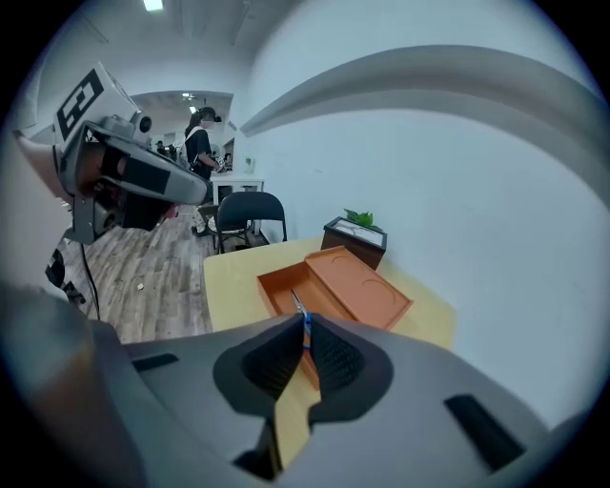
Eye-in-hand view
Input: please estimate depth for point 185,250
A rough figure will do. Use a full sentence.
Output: The camera sees point 185,250 at a depth of 1.43m.
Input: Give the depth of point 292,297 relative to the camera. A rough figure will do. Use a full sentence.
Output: The distance between the lens and point 292,297 is 0.34m.
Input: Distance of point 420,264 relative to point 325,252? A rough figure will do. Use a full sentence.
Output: Point 325,252 and point 420,264 are 0.39m apart.
